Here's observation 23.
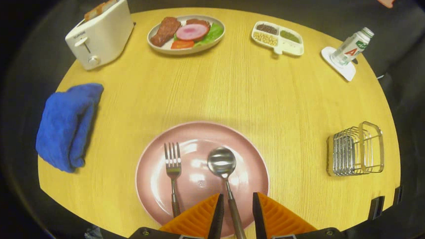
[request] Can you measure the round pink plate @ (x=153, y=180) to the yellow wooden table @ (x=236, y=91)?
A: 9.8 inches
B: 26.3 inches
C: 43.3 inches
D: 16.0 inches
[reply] A: 9.8 inches
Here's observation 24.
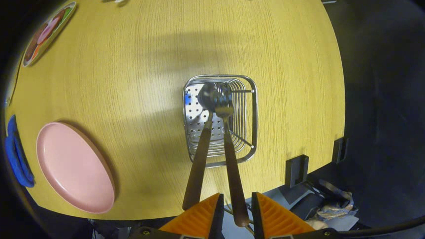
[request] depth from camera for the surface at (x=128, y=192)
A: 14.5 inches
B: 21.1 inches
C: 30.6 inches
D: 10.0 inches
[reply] D: 10.0 inches
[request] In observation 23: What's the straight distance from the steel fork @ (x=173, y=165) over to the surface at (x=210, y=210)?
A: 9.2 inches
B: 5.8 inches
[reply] B: 5.8 inches
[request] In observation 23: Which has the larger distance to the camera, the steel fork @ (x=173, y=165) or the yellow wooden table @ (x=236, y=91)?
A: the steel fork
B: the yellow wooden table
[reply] B: the yellow wooden table
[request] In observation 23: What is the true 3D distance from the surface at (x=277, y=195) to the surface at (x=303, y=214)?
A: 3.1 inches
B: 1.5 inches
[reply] A: 3.1 inches
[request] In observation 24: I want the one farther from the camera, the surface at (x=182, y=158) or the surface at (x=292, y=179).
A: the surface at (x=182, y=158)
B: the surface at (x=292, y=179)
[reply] B: the surface at (x=292, y=179)
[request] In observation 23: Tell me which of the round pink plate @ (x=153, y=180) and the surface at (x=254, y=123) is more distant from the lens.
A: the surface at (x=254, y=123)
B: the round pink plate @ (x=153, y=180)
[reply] A: the surface at (x=254, y=123)
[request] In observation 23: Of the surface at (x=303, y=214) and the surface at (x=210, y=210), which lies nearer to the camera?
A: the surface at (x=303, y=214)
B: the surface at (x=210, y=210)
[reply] B: the surface at (x=210, y=210)
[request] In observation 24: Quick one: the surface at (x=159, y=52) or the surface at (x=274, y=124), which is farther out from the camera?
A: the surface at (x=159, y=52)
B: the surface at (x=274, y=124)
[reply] B: the surface at (x=274, y=124)
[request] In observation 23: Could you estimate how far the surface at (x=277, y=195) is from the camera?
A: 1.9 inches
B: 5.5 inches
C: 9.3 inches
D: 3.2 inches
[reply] C: 9.3 inches
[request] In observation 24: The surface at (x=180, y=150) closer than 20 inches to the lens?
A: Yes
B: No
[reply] A: Yes
